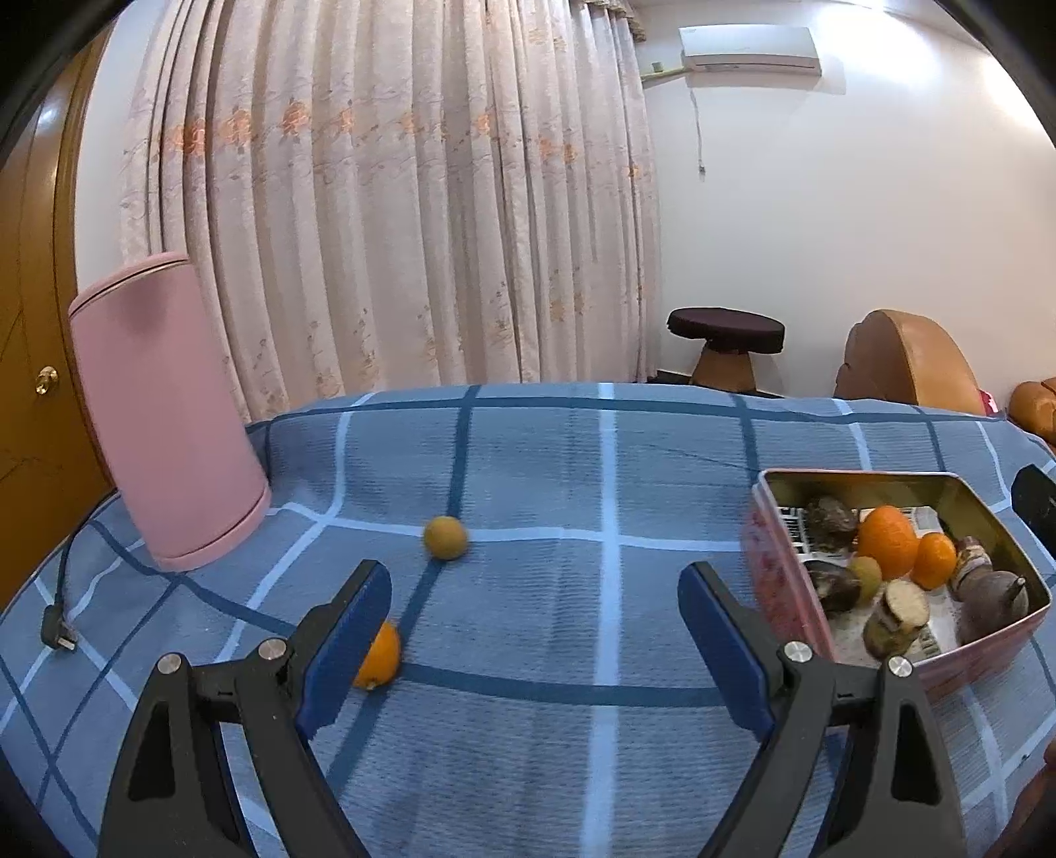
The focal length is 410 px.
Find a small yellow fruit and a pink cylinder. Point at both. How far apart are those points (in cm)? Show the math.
Small yellow fruit: pixel (445, 537), depth: about 23.1 cm
Pink cylinder: pixel (185, 468), depth: about 21.0 cm
Difference in the image plane: about 20.0 cm
Depth difference = 23.1 - 21.0 = 2.1 cm
Straight-line distance = sqrt(difference in the image plane^2 + depth difference^2) = sqrt(20.0^2 + 2.1^2) = 20.1 cm
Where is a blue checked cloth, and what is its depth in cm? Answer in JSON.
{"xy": [552, 713], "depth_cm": 14.5}
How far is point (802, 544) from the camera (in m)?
0.211
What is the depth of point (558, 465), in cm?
27.7
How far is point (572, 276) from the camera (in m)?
1.663
